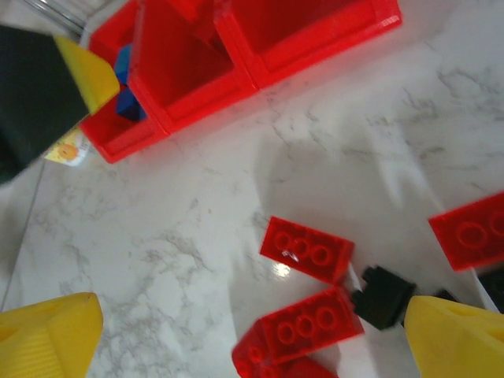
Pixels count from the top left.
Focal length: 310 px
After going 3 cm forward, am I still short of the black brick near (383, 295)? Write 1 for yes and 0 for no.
1
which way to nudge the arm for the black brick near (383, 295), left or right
right
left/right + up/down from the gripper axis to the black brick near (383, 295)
right 7.3 cm, down 5.4 cm
